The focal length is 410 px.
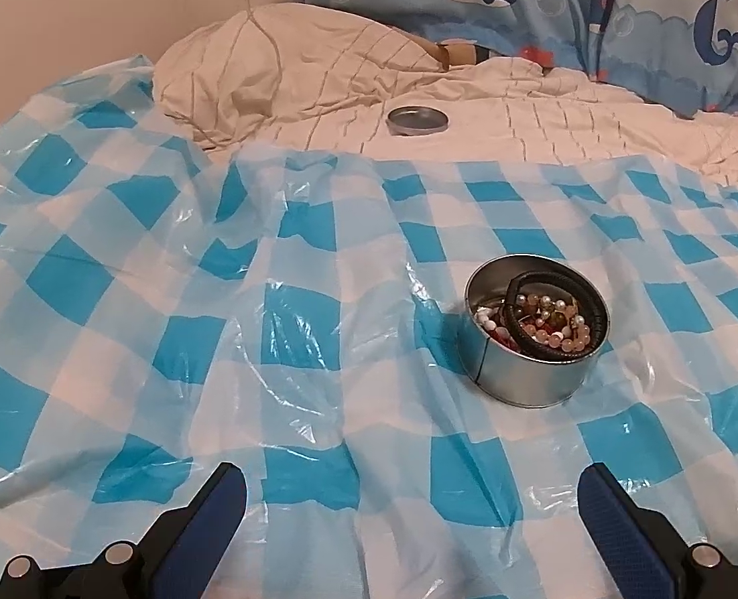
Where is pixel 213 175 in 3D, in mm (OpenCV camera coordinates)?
(-178, -144, 434)

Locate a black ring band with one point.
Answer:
[559, 290]

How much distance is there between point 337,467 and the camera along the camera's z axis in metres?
0.217

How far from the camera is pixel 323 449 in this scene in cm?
22.6

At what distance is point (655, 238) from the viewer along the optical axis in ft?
1.194

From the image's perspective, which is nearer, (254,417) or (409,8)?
(254,417)

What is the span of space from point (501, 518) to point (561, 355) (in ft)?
0.338

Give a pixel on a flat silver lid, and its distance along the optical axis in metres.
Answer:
(415,119), 0.652 metres

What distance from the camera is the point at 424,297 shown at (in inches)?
11.40

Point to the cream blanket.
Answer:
(580, 116)

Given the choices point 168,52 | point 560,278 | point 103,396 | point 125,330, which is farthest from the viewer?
point 168,52

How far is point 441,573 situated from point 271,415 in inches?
5.38

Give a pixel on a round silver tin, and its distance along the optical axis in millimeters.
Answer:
(537, 337), 241 millimeters

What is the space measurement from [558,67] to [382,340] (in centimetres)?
96.9

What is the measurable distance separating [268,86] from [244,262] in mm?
494

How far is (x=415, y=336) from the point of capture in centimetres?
26.0

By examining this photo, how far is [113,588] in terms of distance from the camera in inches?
1.98

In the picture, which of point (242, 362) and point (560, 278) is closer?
point (242, 362)

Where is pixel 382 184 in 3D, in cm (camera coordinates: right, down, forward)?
(1.2, -11.9, 41.5)

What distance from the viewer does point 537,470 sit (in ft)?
0.675

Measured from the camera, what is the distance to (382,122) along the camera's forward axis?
2.149 ft
